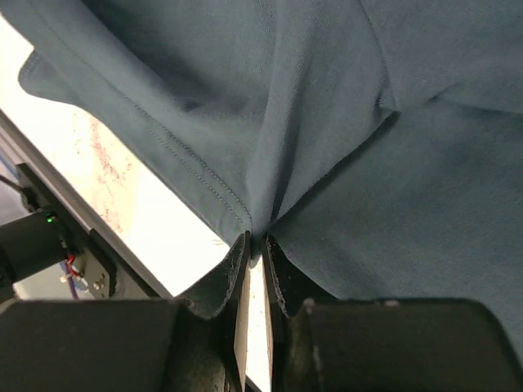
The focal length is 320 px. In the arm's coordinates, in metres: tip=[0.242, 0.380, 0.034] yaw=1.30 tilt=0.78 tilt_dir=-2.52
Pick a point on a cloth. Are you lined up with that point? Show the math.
Cloth: pixel (349, 130)
Going straight down, the gripper lands at: (261, 237)
Gap right in the picture ≈ 0.037 m
Gap up in the picture ≈ 0.055 m
Picture right, in the arm's axes = (cos(yaw), sin(yaw)) = (cos(1.30), sin(1.30)) = (0.267, 0.964)
Picture up, in the arm's axes = (-sin(yaw), cos(yaw)) = (-0.964, 0.267)
Move = gap right × picture right + gap up × picture up = 0.037 × (0.267, 0.964) + 0.055 × (-0.964, 0.267) = (-0.043, 0.050) m
New position = tip + move = (0.242, 0.380) + (-0.043, 0.050) = (0.199, 0.430) m
Distance to move = √((-0.043)² + 0.050²) = 0.066 m
Lined up (within 0.02 m)? 0.066 ≥ 0.02, so no
